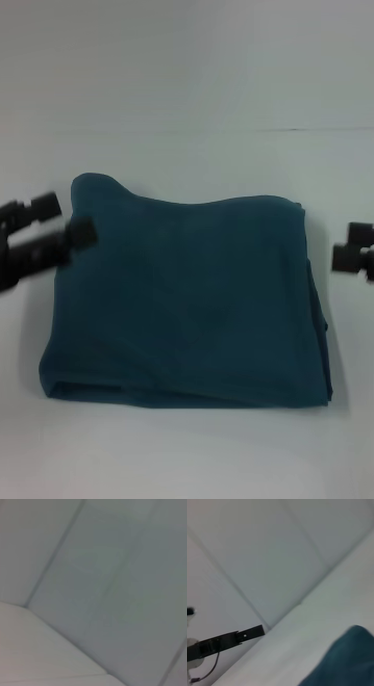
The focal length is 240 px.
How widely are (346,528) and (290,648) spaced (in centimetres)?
68.3

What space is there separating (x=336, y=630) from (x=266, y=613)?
404mm

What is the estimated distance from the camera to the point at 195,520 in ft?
2.815

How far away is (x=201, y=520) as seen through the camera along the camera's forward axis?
34.12 inches

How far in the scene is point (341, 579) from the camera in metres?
0.913

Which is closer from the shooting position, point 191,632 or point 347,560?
point 191,632

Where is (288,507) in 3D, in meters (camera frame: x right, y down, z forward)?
(0.031, -0.354, 0.990)

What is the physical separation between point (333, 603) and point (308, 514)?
0.453 meters

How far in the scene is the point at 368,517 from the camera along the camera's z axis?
1.158m

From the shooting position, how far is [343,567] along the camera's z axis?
1.011 meters

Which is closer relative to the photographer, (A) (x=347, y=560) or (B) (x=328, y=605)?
(B) (x=328, y=605)

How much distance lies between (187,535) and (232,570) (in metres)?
0.199

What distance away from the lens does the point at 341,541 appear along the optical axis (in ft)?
3.620

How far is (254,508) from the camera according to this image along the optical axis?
0.936m

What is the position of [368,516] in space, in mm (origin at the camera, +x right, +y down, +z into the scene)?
(426, -368, 1160)

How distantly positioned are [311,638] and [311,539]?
20.72 inches

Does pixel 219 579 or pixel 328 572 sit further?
pixel 328 572

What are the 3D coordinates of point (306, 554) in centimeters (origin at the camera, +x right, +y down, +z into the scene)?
(11.5, -16.8, 103.7)

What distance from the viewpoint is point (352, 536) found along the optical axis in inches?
44.35

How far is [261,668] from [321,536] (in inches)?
25.11

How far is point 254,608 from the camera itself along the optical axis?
0.949 m
